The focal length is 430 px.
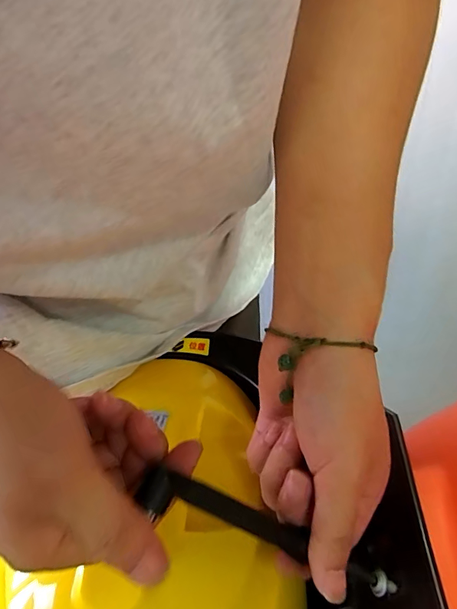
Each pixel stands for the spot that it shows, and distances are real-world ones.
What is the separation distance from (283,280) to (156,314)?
121 millimetres

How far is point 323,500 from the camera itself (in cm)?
20.2

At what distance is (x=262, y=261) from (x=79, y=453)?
13.61 inches

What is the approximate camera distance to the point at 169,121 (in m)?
0.165

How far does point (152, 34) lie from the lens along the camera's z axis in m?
0.142

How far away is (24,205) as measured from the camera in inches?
6.60

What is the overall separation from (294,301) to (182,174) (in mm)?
86

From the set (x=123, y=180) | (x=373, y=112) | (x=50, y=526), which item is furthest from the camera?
(x=373, y=112)

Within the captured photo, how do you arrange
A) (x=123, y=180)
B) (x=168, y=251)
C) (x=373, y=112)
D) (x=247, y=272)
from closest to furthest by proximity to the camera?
1. (x=123, y=180)
2. (x=373, y=112)
3. (x=168, y=251)
4. (x=247, y=272)

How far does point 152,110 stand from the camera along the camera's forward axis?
0.518ft

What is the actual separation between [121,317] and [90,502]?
0.181 metres

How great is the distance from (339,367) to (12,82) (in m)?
0.170

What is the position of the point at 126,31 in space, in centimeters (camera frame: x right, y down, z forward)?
(-3.2, -8.6, 13.6)

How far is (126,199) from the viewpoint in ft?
0.620

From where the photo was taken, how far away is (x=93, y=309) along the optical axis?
317mm

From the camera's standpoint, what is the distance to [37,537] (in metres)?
0.157

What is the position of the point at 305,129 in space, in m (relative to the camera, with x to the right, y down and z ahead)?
(0.041, -0.092, 0.226)

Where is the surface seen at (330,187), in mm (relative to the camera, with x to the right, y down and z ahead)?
(52, -60, 219)

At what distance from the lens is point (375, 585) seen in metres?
0.231

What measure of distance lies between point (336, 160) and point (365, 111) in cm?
2.7

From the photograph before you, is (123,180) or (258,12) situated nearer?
(258,12)

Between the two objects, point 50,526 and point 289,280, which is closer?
point 50,526

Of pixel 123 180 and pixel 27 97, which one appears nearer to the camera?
pixel 27 97
